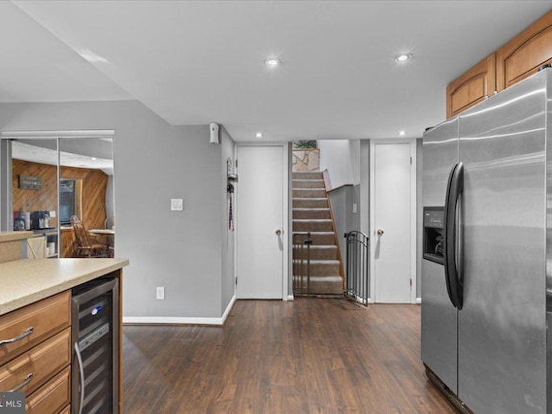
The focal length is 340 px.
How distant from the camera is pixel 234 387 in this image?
241cm

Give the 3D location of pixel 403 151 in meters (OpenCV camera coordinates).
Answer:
(1.70, -0.74, 4.63)

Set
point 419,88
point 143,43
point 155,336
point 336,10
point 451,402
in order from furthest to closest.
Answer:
point 155,336
point 419,88
point 451,402
point 143,43
point 336,10

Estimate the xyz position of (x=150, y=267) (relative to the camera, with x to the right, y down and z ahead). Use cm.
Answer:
(-137, 66, 372)

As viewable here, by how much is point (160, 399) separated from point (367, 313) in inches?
105

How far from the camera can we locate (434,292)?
232 centimetres

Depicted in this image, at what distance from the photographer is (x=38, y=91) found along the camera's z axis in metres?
3.38

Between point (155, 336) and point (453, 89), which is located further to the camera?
point (155, 336)

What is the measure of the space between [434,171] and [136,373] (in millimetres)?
2629

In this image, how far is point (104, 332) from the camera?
175 cm

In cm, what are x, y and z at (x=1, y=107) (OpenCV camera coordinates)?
(-302, -110, 370)

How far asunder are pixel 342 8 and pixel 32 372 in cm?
193

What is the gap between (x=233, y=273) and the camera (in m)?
4.59

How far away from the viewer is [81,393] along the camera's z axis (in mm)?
1447

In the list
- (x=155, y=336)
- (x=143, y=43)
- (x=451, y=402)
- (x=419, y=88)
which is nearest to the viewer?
(x=143, y=43)

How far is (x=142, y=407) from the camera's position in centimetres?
215

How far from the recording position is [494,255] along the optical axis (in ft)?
5.51

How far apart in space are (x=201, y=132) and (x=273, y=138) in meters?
1.08

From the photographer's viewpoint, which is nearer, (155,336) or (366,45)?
(366,45)

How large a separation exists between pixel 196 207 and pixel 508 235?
114 inches

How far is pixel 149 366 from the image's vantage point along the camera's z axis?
8.97ft

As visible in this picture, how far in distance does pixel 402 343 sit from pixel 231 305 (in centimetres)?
207

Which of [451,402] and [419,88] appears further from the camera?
[419,88]
